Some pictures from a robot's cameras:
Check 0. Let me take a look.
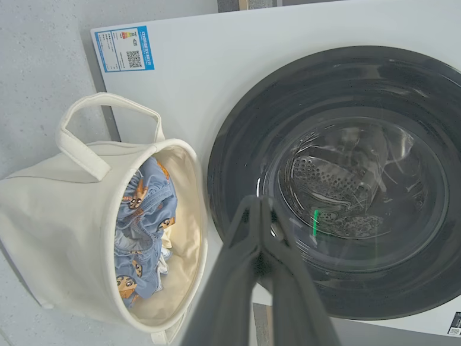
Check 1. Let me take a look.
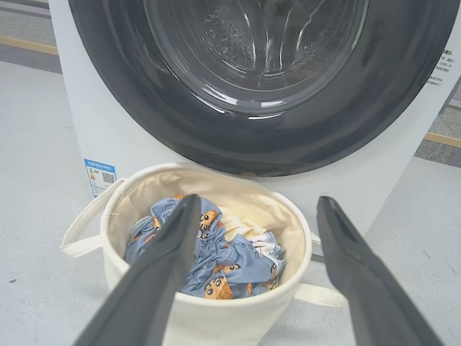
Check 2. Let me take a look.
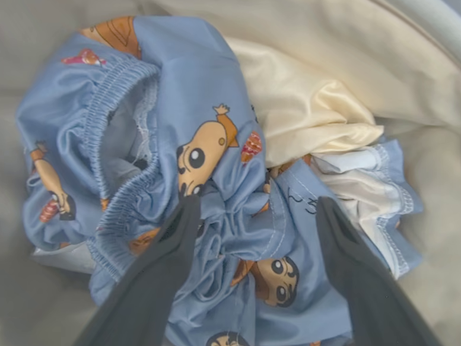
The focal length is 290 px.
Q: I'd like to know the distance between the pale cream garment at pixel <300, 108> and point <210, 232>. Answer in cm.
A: 9.0
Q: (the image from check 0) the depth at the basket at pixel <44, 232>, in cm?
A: 35.8
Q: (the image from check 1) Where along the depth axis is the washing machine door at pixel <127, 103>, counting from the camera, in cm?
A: 46.2
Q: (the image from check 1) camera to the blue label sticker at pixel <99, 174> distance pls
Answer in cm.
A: 61.8
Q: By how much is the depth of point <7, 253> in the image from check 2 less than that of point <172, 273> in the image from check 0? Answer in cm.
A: 36.8
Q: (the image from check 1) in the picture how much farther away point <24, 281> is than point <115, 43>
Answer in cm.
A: 12.0
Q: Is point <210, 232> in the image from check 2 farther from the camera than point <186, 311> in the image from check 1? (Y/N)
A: N
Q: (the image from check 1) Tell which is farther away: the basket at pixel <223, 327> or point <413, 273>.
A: point <413, 273>
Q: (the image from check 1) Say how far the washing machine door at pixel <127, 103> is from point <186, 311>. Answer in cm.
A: 31.0
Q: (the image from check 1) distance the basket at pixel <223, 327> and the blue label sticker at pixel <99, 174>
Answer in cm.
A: 39.6
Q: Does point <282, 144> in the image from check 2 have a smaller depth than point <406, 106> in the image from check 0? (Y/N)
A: Y
